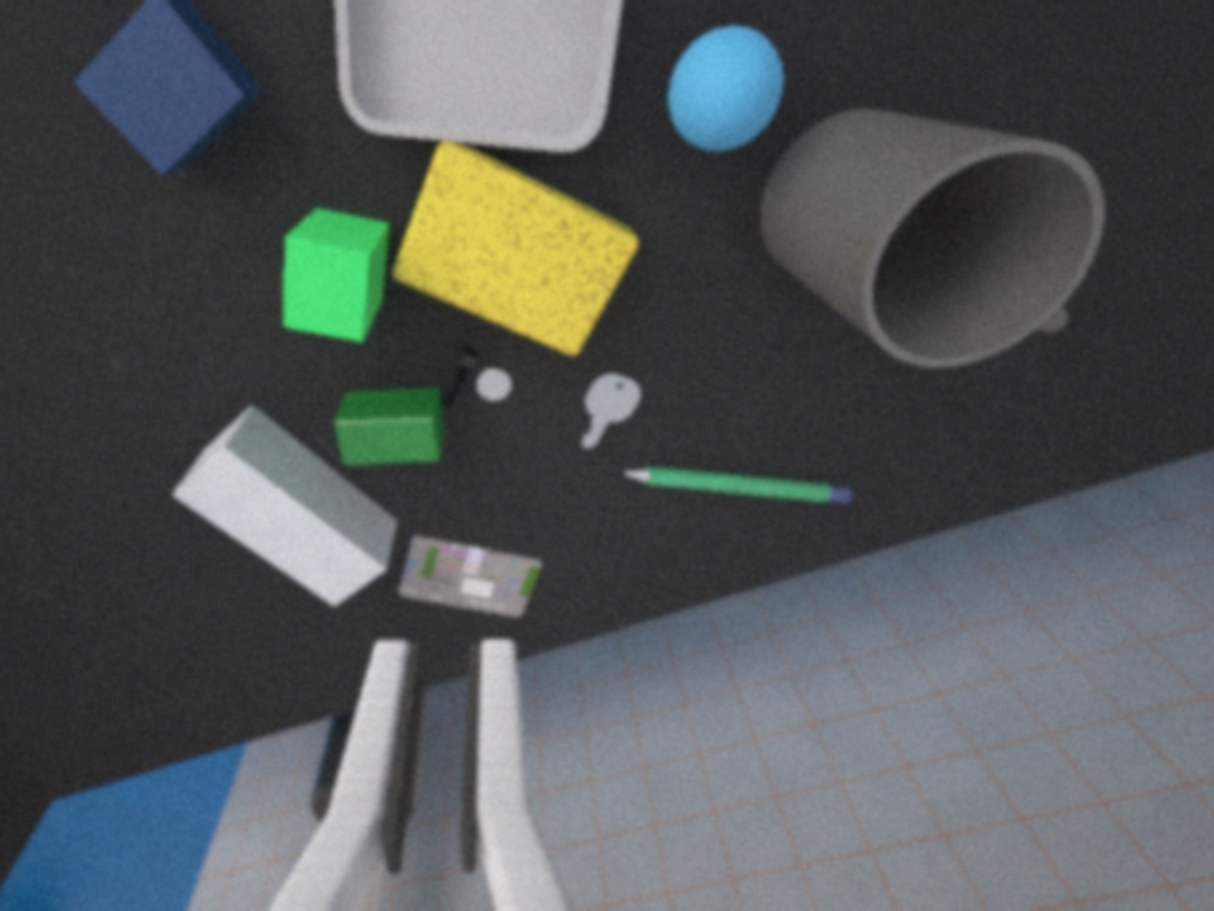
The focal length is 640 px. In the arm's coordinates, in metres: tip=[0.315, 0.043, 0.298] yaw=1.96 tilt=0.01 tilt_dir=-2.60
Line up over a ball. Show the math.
Ball: at (724, 89)
Going straight down, the gripper lands at: (480, 285)
Gap right in the picture ≈ 0.092 m
Gap up in the picture ≈ 0.080 m
Picture right, in the arm's axes = (cos(yaw), sin(yaw)) = (cos(1.96), sin(1.96)) = (-0.379, 0.925)
Picture up, in the arm's axes = (-sin(yaw), cos(yaw)) = (-0.925, -0.379)
Move = gap right × picture right + gap up × picture up = 0.092 × (-0.379, 0.925) + 0.080 × (-0.925, -0.379) = (-0.109, 0.055) m
Goal = tip + move = (0.315, 0.043) + (-0.109, 0.055) = (0.206, 0.098) m
Length of the move = √((-0.109)² + 0.055²) = 0.122 m
Lined up before moving (within 0.02 m)? 0.122 ≥ 0.02, so no
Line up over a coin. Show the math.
Coin: at (494, 383)
Going straight down, the gripper lands at: (480, 285)
Gap right in the picture ≈ 0.006 m
Gap up in the picture ≈ -0.062 m
Picture right, in the arm's axes = (cos(yaw), sin(yaw)) = (cos(1.96), sin(1.96)) = (-0.379, 0.925)
Picture up, in the arm's axes = (-sin(yaw), cos(yaw)) = (-0.925, -0.379)
Move = gap right × picture right + gap up × picture up = 0.006 × (-0.379, 0.925) + (-0.062) × (-0.925, -0.379) = (0.055, 0.029) m
Goal = tip + move = (0.315, 0.043) + (0.055, 0.029) = (0.370, 0.072) m
Length of the move = √(0.055² + 0.029²) = 0.062 m
Lined up before moving (within 0.02 m)? 0.062 ≥ 0.02, so no
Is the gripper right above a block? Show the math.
Block: at (335, 274)
Going straight down, the gripper lands at: (480, 285)
Gap right in the picture ≈ -0.058 m
Gap up in the picture ≈ 0.013 m
Picture right, in the arm's axes = (cos(yaw), sin(yaw)) = (cos(1.96), sin(1.96)) = (-0.379, 0.925)
Picture up, in the arm's axes = (-sin(yaw), cos(yaw)) = (-0.925, -0.379)
Move = gap right × picture right + gap up × picture up = -0.058 × (-0.379, 0.925) + 0.013 × (-0.925, -0.379) = (0.010, -0.059) m
Goal = tip + move = (0.315, 0.043) + (0.010, -0.059) = (0.325, -0.016) m
Length of the move = √(0.010² + (-0.059)²) = 0.060 m
Lined up (within 0.02 m)? 0.060 ≥ 0.02, so no
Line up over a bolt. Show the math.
Bolt: at (466, 363)
Going straight down, the gripper lands at: (480, 285)
Gap right in the picture ≈ -0.008 m
Gap up in the picture ≈ -0.045 m
Picture right, in the arm's axes = (cos(yaw), sin(yaw)) = (cos(1.96), sin(1.96)) = (-0.379, 0.925)
Picture up, in the arm's axes = (-sin(yaw), cos(yaw)) = (-0.925, -0.379)
Move = gap right × picture right + gap up × picture up = -0.008 × (-0.379, 0.925) + (-0.045) × (-0.925, -0.379) = (0.045, 0.010) m
Goal = tip + move = (0.315, 0.043) + (0.045, 0.010) = (0.360, 0.053) m
Length of the move = √(0.045² + 0.010²) = 0.046 m
Lined up before moving (within 0.02 m)? 0.046 ≥ 0.02, so no
